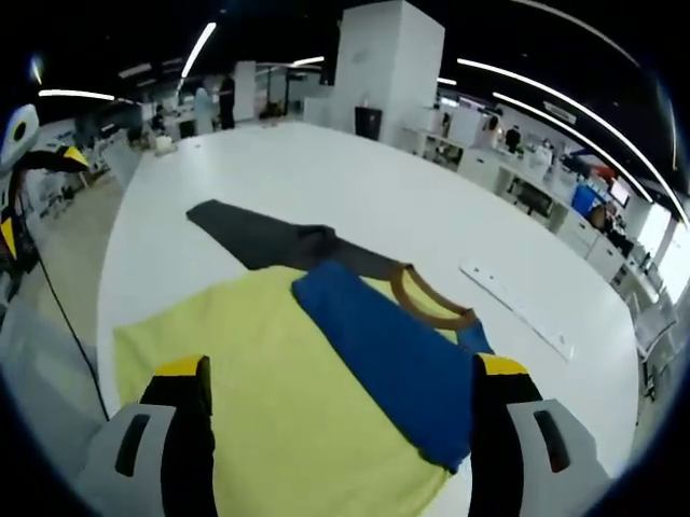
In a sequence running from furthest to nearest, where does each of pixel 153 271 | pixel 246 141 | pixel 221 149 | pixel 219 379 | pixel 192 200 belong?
1. pixel 246 141
2. pixel 221 149
3. pixel 192 200
4. pixel 153 271
5. pixel 219 379

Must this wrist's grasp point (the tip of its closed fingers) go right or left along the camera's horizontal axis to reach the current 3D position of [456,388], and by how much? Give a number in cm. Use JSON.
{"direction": "right", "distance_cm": 11.4}

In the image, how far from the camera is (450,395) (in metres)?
0.189

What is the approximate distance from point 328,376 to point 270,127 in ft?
5.110

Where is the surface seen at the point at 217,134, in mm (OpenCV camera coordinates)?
(-819, -824, 1183)

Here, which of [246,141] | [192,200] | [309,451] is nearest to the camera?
[309,451]

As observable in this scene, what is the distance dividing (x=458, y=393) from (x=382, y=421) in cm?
8.9

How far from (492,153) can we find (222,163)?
248.9cm

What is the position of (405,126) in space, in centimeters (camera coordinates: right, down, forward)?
(75.6, -155.3, 228.5)

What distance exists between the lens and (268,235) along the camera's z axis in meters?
0.381

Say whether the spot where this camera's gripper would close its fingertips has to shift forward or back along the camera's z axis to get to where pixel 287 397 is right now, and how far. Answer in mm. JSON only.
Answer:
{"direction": "forward", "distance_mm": 59}

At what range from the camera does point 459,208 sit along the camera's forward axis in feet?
1.871

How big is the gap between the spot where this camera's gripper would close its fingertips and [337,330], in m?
0.127

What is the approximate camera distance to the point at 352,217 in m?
0.455

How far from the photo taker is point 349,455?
148 millimetres

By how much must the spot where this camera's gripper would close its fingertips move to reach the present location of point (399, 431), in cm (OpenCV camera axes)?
(4.4, 10.9, 3.9)

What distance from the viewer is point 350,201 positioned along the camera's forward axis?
1.661 feet

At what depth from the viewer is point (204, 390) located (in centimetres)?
7.2

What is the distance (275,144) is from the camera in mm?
895

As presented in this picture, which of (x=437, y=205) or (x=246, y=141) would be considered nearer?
(x=437, y=205)

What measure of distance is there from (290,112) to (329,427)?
6.257m

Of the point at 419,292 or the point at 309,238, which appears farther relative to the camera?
the point at 309,238

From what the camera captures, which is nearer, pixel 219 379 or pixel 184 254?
pixel 219 379

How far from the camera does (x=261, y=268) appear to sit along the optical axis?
0.317 m

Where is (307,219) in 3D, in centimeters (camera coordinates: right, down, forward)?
(-6.5, -7.6, 43.2)

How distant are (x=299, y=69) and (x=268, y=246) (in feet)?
20.485

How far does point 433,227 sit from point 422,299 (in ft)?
0.731
